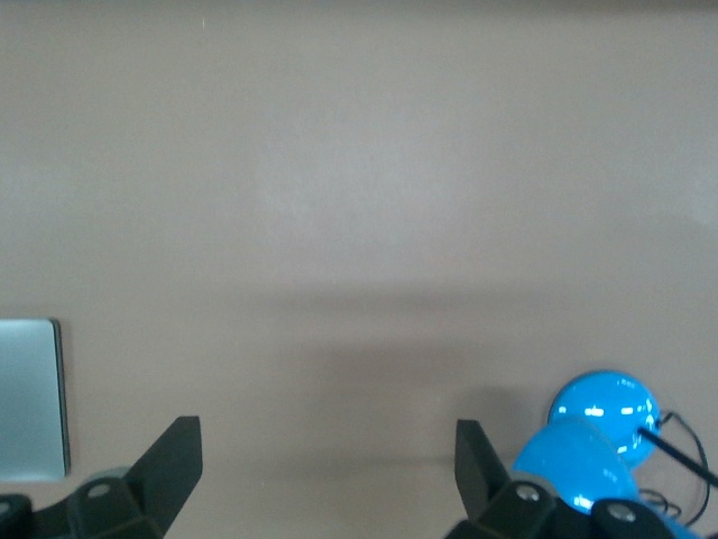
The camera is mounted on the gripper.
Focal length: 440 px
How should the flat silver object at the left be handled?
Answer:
It should be held gently by its edges to avoid scratching its smooth surface.
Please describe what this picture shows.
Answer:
The picture shows two black gripper fingers over a plain greyish surface, with a flat silver object with a dark edge at the left and glossy blue rounded objects beside black cables at the lower right.
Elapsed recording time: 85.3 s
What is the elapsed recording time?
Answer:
The elapsed recording time is 85.3 s.
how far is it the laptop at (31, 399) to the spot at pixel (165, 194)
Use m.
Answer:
About 0.315 m
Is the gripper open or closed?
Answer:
The gripper is open.
